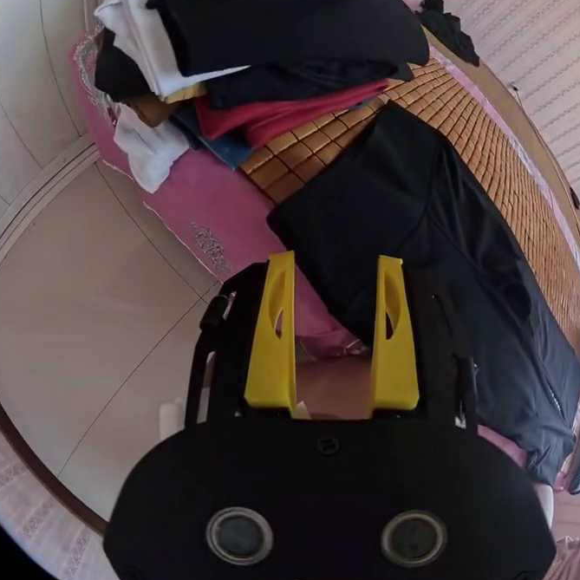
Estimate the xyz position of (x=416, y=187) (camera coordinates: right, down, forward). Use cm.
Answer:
(18.1, -14.7, 29.9)

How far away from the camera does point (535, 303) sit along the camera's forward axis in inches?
14.61

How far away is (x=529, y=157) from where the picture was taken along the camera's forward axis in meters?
0.642

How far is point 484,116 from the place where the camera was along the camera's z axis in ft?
1.713

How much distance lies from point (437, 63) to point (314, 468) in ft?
3.503

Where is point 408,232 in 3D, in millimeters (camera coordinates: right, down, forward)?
(153, -72, 284)

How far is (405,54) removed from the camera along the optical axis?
17.0 cm

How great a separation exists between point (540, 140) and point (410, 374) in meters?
2.111

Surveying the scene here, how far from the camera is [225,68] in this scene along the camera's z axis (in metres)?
0.100

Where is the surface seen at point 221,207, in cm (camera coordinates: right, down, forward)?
(-7.9, -8.9, 26.1)

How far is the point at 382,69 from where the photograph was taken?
0.597ft

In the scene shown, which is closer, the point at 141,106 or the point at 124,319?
the point at 141,106

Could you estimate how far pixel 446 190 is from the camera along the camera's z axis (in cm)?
31.8

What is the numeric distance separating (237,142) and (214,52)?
12.9cm

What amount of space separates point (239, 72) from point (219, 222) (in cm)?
16.5

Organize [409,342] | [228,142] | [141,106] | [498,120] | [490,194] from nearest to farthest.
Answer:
[409,342] < [141,106] < [228,142] < [490,194] < [498,120]

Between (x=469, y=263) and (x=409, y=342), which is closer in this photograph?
(x=409, y=342)

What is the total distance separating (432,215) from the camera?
0.982 feet

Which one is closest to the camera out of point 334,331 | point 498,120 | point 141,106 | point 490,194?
point 141,106

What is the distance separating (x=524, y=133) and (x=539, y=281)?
1.086 meters

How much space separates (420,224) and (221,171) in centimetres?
26.4

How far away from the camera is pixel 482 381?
293 millimetres
